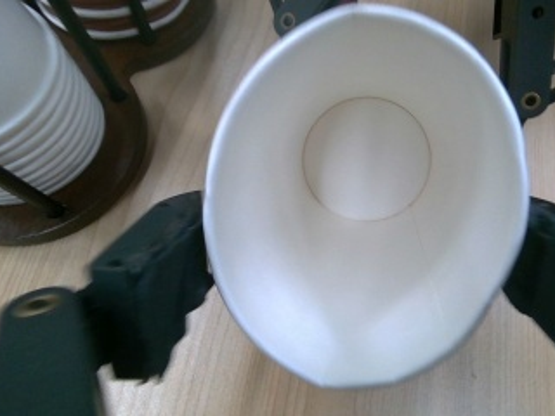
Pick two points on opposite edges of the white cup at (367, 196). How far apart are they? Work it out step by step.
Physical size: about 6.6 cm
Edge pixels: (205, 196), (526, 196)
Apparent size = 526 - 205 = 321 px
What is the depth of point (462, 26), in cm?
24.3
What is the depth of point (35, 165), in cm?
14.9
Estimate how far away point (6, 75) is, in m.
0.124
